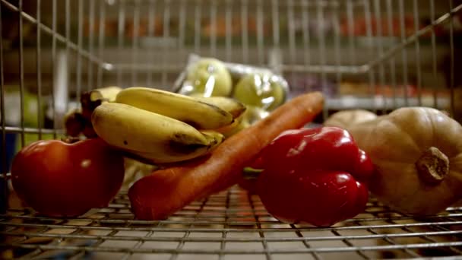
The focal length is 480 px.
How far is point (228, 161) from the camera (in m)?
0.43
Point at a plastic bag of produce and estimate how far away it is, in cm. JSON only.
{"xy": [232, 83], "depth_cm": 68.0}
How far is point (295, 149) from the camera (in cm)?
40.3
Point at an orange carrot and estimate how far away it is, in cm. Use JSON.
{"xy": [218, 163], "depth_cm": 42.1}
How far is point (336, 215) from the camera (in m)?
0.36
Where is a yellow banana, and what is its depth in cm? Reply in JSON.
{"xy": [149, 133], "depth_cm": 35.6}
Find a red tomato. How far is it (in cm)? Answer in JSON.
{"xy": [67, 175], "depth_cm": 37.9}
